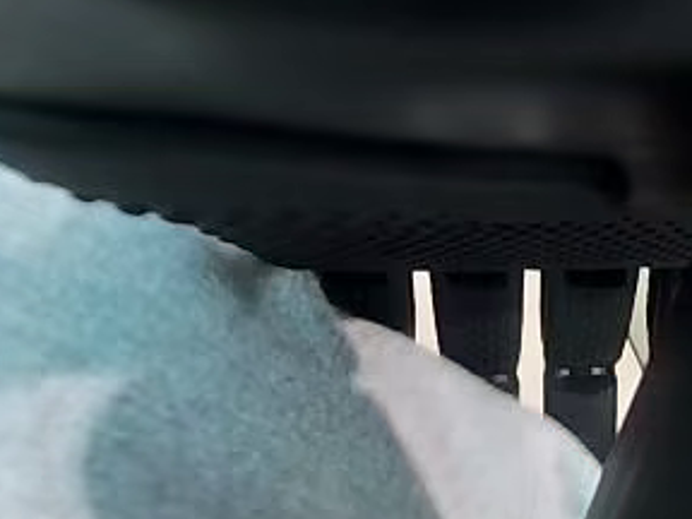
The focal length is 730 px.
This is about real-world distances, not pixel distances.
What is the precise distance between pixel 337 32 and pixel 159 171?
0.084 ft

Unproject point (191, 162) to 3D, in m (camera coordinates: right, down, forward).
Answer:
(-0.014, -0.009, 0.076)

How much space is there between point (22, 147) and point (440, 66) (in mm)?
38

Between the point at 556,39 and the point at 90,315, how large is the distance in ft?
0.327

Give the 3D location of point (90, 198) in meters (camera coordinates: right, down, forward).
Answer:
(-0.024, -0.006, 0.082)

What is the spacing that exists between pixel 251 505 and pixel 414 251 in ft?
0.164

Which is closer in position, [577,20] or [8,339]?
[577,20]

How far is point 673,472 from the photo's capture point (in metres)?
0.064

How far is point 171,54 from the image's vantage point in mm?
65

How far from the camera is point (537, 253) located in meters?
0.089

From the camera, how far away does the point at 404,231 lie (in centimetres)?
8.9

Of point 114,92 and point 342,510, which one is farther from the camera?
point 342,510

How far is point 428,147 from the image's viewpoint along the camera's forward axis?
0.222 ft

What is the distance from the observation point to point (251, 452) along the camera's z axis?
0.121 meters

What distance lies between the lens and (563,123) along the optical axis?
0.060m

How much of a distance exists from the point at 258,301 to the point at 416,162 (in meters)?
0.071

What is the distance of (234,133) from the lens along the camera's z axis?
7.2 centimetres

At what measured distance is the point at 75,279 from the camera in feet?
0.448

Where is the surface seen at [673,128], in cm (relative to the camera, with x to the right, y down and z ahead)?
(2.7, -1.1, 5.8)

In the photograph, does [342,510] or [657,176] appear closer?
[657,176]
